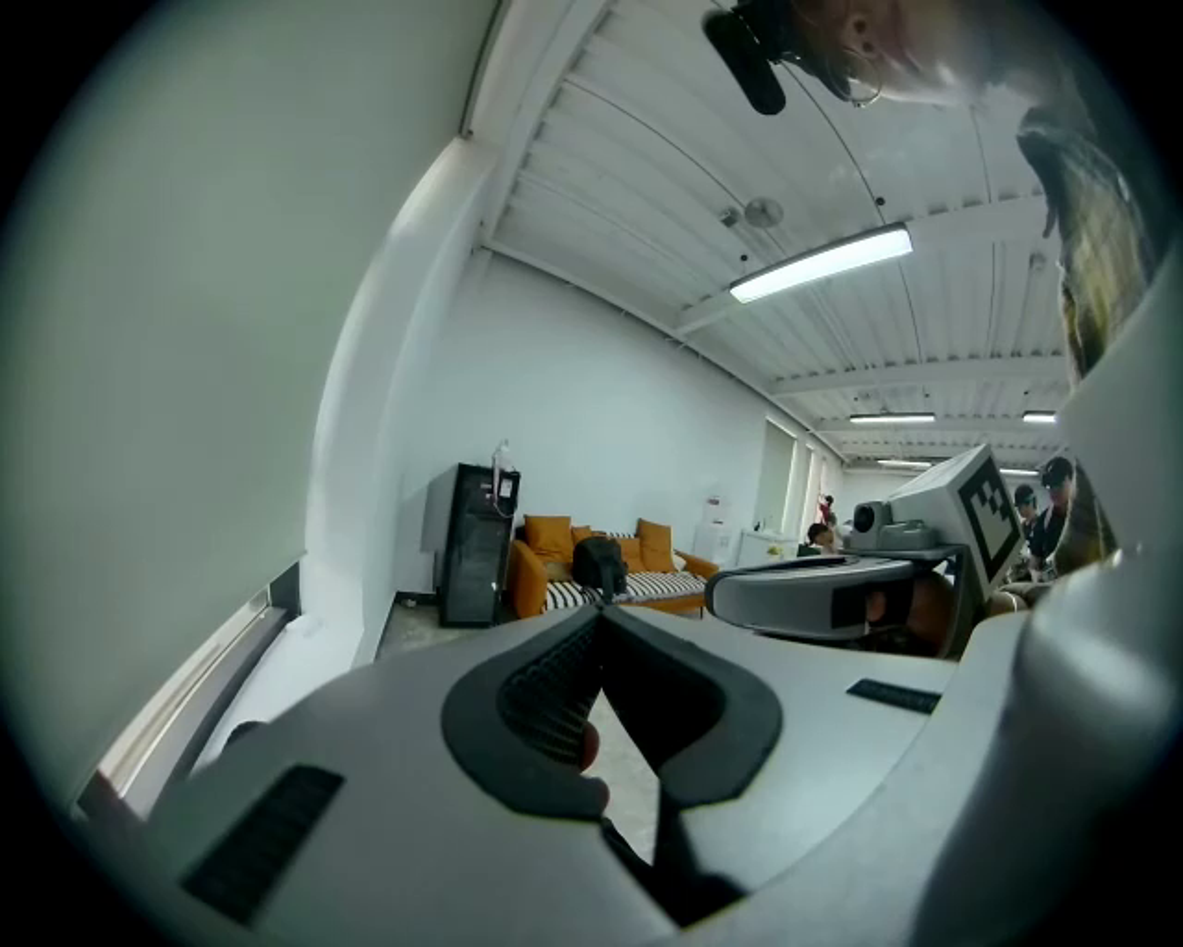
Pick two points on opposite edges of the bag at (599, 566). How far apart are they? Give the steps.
Physical size ≈ 33.3 cm
Opposite edges: (572, 566), (623, 566)
Apparent size = 623 - 572 = 51 px
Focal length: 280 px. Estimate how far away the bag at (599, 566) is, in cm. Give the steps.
Depth = focal length · physical size / apparent size = 280 · 33.3 / 51 = 182.8 cm
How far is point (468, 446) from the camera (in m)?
1.806
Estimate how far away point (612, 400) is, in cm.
231.6
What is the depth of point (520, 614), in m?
1.599
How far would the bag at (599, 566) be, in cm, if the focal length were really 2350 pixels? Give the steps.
Depth = focal length · physical size / apparent size = 2350 · 33.3 / 51 = 1534.4 cm
